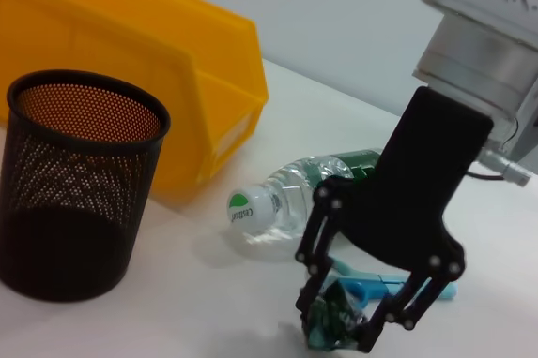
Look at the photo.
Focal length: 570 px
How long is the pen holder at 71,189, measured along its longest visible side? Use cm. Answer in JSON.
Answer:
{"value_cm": 12.9}
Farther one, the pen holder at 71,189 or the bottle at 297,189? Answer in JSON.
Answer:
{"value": "bottle"}
